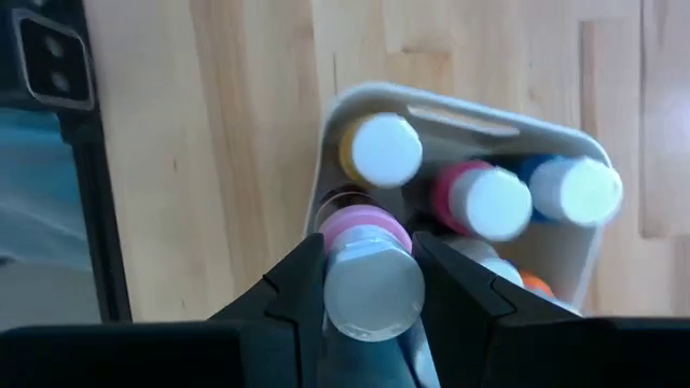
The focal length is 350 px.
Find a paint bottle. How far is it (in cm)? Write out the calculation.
Position in the image: (480, 194)
Edge pixels: (433, 185), (529, 217)
Apparent size = sqrt((529 - 433)**2 + (217 - 185)**2) = 101 px
Real size ~ 4.3 cm
Distance = focal length * real size / apparent size = 350 * 4.3 / 101 = 14.9 cm
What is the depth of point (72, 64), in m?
0.198
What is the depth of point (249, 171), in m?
0.231
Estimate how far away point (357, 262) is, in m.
0.087
